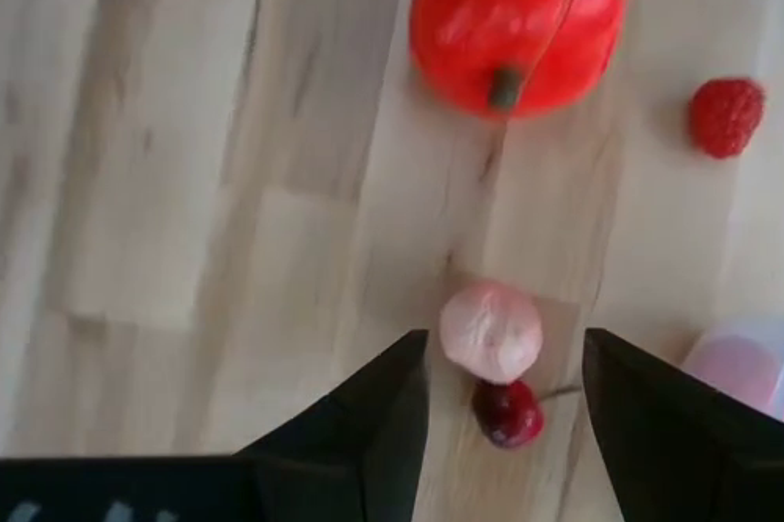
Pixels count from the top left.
The pink fruit @ (x=490, y=323) measures 3.2 cm across.
Between the pink fruit @ (x=490, y=323) and the raspberry @ (x=726, y=104), the distance is 10.9 cm.
Measured across, the cherry @ (x=507, y=403) comes to 2.1 cm.
The distance between the lens and the cherry @ (x=507, y=403) is 15.8 cm.
